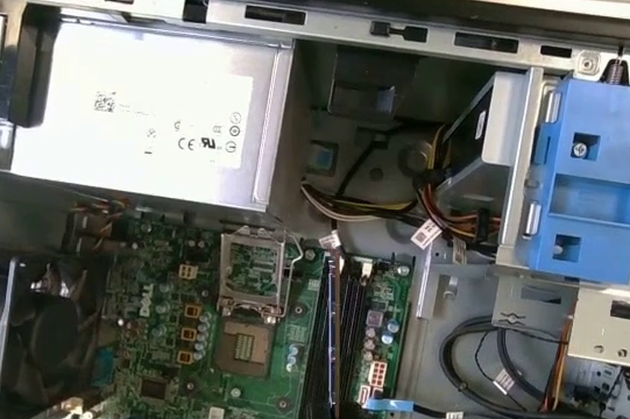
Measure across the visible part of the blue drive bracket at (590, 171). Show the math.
True size ≈ 8.1 cm
Opposite edges: (571, 276), (606, 84)
Size in pixels = √((606 - 571)² + (276 - 84)²) = 195 px
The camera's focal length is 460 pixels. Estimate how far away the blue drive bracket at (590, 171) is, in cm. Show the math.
Depth = focal length · true size / size in pixels = 460 · 8.1 / 195 = 19.1 cm
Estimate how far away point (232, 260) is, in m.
0.357
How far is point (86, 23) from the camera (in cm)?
21.7
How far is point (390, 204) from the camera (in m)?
0.353
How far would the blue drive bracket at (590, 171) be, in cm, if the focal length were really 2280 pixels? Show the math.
Depth = focal length · true size / size in pixels = 2280 · 8.1 / 195 = 94.7 cm
